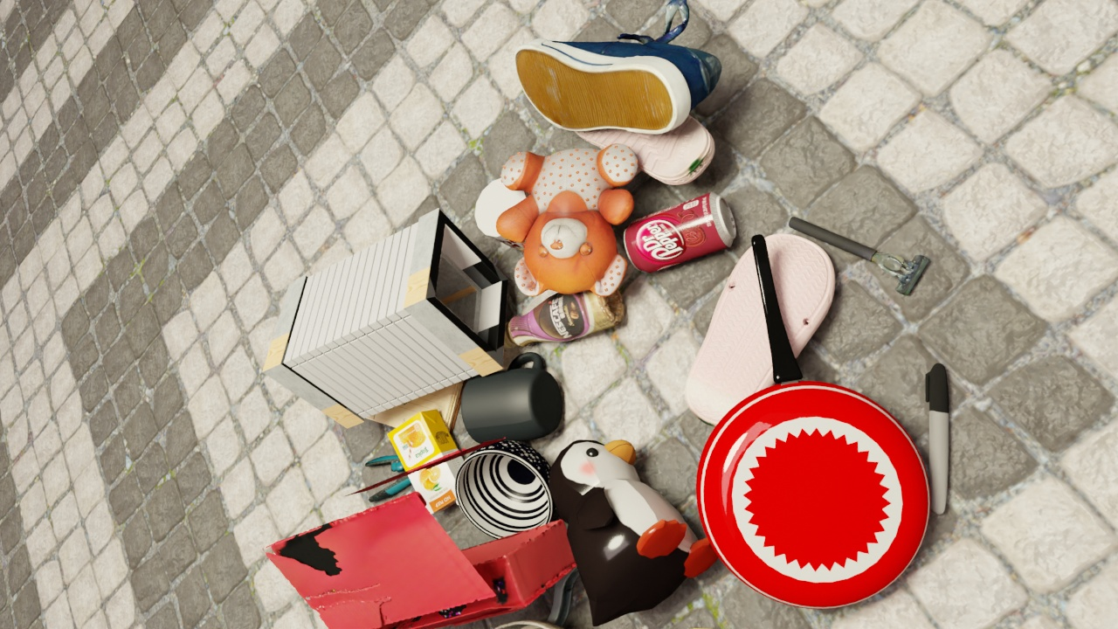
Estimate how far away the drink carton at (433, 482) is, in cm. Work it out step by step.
Edge pixels: (410, 417), (453, 503)
Physical size across the line of sight ≈ 12.1 cm
Apparent size = √((453 - 410)² + (503 - 417)²) = 96 px
Focal length ≈ 800 px
Distance from the camera = focal length · physical size / apparent size = 800 · 12.1 / 96 = 100.8 cm
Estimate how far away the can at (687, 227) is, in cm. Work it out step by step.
Edge pixels: (626, 252), (733, 216)
Physical size across the line of sight ≈ 12.7 cm
Apparent size = √((733 - 626)² + (252 - 216)²) = 113 px
Distance from the camera = focal length · physical size / apparent size = 800 · 12.7 / 113 = 89.9 cm
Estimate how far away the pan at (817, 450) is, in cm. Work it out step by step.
Edge pixels: (754, 237), (836, 607)
Physical size across the line of sight ≈ 35.5 cm
Apparent size = √((836 - 754)² + (607 - 237)²) = 379 px
Distance from the camera = focal length · physical size / apparent size = 800 · 35.5 / 379 = 74.9 cm
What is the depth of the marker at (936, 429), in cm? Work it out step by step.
Edge pixels: (937, 363), (937, 514)
Physical size across the line of sight ≈ 14.0 cm
Apparent size = 514 - 363 = 151 px
Distance from the camera = focal length · physical size / apparent size = 800 · 14.0 / 151 = 74.2 cm
